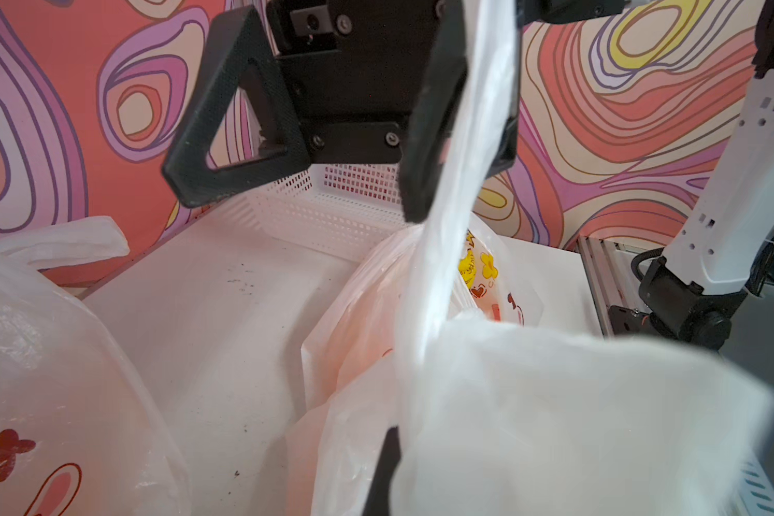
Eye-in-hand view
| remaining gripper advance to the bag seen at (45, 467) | 8.1 cm |
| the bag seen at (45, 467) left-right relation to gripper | Left |
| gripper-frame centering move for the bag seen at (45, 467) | 23.3 cm left, then 13.1 cm down |
